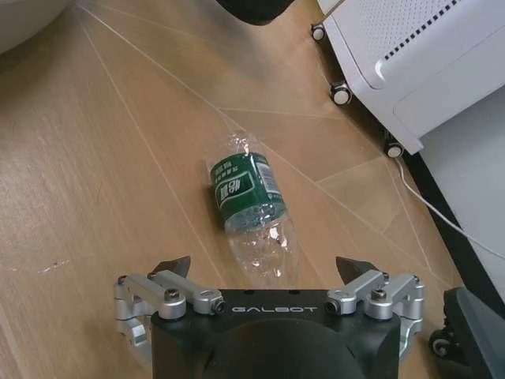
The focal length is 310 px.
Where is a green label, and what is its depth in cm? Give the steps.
Position in the image: (245, 183)
Edges: (215, 190), (274, 178)
Size in the image = √((274 − 215)² + (190 − 178)²) = 60 px
True size ≈ 5.7 cm
Depth = focal length × true size ÷ size in the image = 310 × 5.7 ÷ 60 = 29.4 cm
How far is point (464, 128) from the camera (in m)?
1.057
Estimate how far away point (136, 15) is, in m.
0.389
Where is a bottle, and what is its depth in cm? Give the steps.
Position in the image: (251, 207)
Edges: (224, 223), (284, 203)
Size in the image = √((284 − 224)² + (223 − 203)²) = 63 px
True size ≈ 5.9 cm
Depth = focal length × true size ÷ size in the image = 310 × 5.9 ÷ 63 = 29.0 cm
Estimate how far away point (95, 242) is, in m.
0.212
